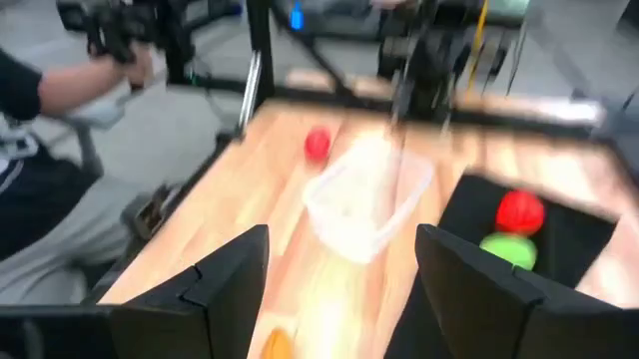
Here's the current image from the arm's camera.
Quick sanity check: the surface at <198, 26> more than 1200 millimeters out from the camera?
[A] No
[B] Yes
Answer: A
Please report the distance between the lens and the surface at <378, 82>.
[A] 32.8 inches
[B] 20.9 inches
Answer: A
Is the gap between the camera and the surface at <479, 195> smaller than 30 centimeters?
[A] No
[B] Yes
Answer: A
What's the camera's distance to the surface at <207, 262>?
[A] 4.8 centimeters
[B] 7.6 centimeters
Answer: B
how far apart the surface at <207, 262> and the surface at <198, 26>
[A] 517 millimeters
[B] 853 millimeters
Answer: B
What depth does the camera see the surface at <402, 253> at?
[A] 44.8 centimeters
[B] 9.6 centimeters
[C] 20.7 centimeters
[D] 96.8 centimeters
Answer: A
